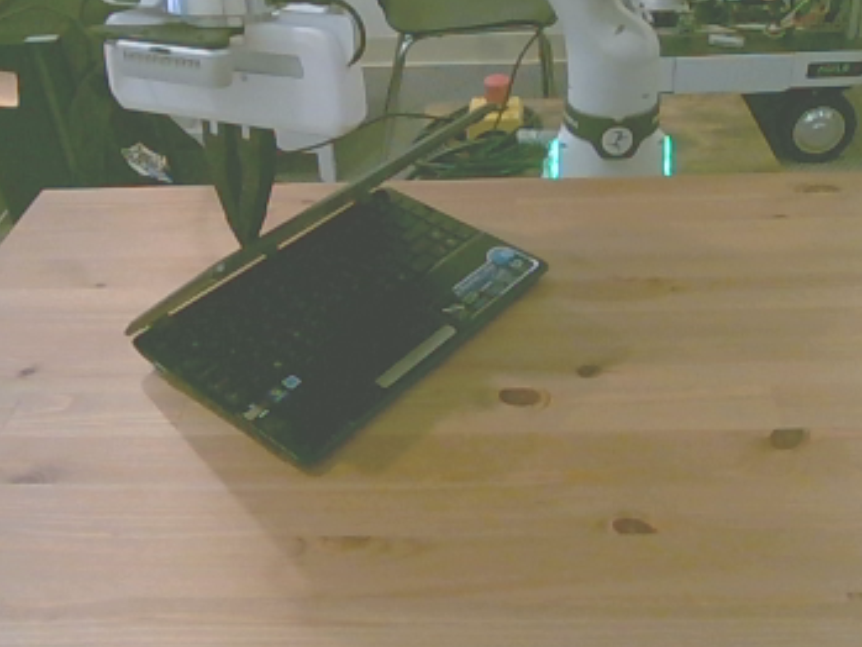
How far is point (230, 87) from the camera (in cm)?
66.6
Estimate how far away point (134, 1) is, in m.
0.653
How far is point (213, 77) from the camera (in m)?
0.669
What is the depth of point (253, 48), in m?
0.650
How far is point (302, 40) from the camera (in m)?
0.629
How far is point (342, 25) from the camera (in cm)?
63.0
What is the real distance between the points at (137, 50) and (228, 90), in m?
0.081
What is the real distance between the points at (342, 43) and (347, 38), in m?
0.005
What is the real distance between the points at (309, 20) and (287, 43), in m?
0.022
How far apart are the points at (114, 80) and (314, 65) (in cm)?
17.4
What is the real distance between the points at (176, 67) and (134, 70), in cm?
3.9
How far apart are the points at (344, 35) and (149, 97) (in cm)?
16.7
